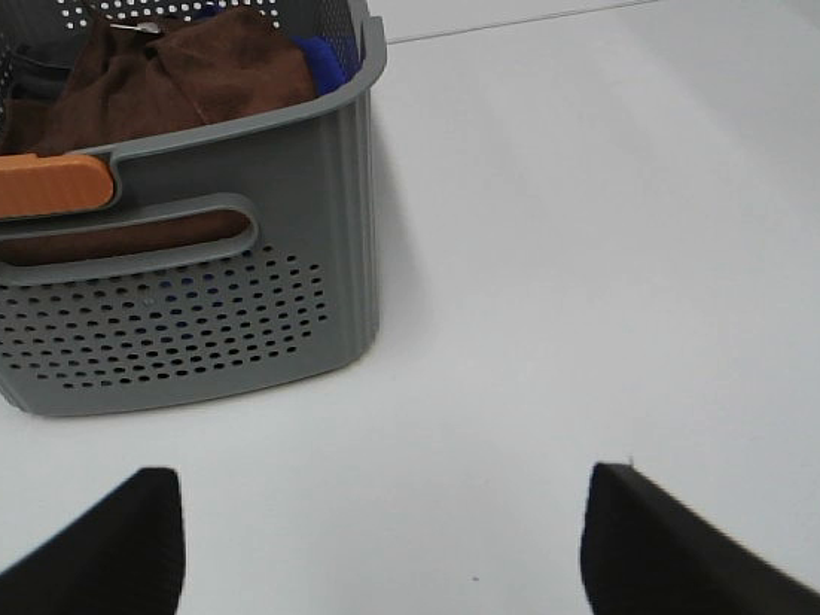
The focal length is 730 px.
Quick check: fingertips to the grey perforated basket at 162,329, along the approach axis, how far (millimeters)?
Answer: 252 millimeters.
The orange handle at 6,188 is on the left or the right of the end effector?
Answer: Left.
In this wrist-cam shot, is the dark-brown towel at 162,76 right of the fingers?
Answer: Nope.
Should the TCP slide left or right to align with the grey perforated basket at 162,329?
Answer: Left.
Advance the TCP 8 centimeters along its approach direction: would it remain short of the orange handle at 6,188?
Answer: Yep.
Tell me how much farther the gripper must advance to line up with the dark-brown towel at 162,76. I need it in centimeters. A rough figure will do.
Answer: 38 centimeters.
